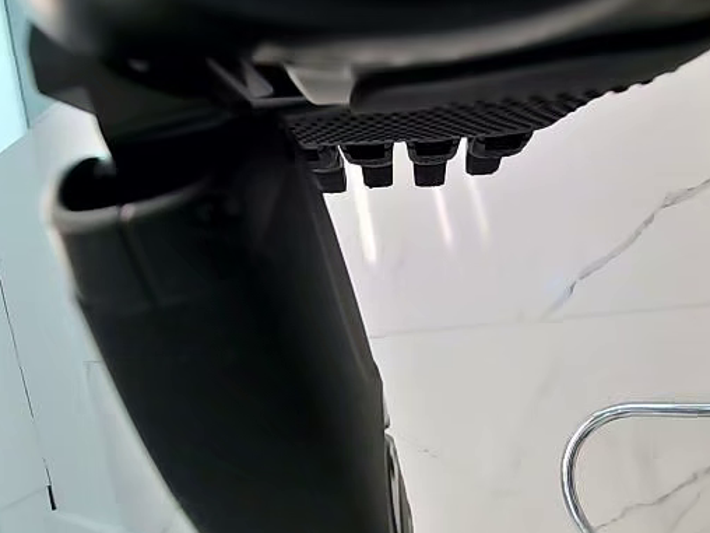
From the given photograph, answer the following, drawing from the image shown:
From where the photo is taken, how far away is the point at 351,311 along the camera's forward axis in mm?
73

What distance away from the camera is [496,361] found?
0.748 metres

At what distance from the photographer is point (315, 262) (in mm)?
61

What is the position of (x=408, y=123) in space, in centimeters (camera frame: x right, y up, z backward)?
(1.1, 2.9, -8.5)

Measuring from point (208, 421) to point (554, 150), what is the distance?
71.8 cm

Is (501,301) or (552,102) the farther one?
(501,301)

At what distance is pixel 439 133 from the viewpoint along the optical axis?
3.56 inches

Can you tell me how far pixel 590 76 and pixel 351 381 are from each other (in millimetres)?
59

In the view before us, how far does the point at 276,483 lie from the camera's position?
6.3cm

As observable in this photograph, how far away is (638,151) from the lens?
0.594 m

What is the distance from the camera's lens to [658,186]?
583 mm

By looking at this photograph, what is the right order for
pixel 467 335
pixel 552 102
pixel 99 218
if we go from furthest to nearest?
pixel 467 335 → pixel 552 102 → pixel 99 218

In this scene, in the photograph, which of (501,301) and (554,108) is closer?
(554,108)

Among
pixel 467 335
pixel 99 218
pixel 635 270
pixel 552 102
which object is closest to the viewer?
pixel 99 218

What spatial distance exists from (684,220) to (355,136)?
0.672 m

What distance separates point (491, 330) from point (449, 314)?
84mm

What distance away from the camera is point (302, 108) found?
0.074 metres

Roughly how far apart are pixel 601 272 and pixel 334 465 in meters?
0.691

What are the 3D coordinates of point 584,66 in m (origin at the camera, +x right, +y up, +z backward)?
(0.033, 0.029, -0.059)

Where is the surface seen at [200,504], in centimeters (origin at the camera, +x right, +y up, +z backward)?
(-2.2, -3.5, -6.4)

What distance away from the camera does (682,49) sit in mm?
57

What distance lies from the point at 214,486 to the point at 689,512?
830mm
